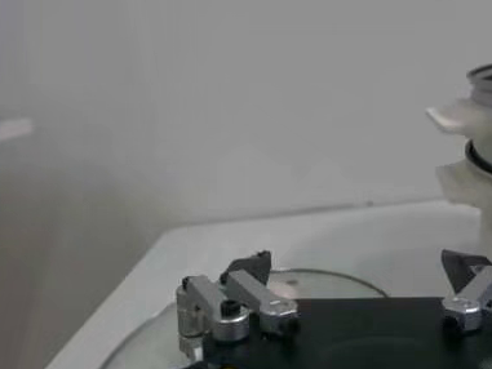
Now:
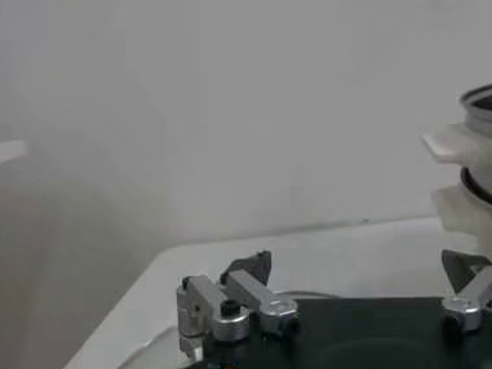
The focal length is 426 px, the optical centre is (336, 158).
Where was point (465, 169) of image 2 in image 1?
[470, 144]
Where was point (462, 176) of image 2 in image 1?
[467, 152]
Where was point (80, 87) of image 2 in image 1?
[86, 66]
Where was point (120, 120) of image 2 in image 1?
[125, 100]
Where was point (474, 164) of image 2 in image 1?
[480, 135]
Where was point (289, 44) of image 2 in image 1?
[295, 24]
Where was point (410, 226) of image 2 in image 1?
[413, 208]
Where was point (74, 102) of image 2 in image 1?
[79, 81]
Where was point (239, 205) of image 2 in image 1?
[243, 186]
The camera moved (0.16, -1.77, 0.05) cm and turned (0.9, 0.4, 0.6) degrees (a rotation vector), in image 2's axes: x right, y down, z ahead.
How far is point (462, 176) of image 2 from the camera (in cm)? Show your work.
In image 1: (467, 152)
Lens distortion: small
Without the rotation = (467, 152) rotated by (-0.9, -0.4, -0.6) degrees = (464, 157)
Disparity in y = 157 - 176 = -19 px
Pixels from centre = 157 - 158 = -1 px
Depth = (focal length * move down - pixels from centre * move ahead) / disparity = (426 * (-1.77) - (-1) * 0.05) / (-19) = (-754.02 - (-0.05)) / (-19) = -753.97 / (-19) = 39.7 cm
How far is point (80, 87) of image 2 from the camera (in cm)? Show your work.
In image 1: (86, 66)
Lens distortion: small
Without the rotation = (86, 66) rotated by (-0.9, -0.4, -0.6) degrees = (82, 75)
Disparity in y = 75 - 87 = -12 px
Pixels from centre = 75 - 158 = -83 px
Depth = (focal length * move down - pixels from centre * move ahead) / disparity = (426 * (-1.77) - (-83) * 0.05) / (-12) = (-754.02 - (-4.15)) / (-12) = -749.87 / (-12) = 62.5 cm
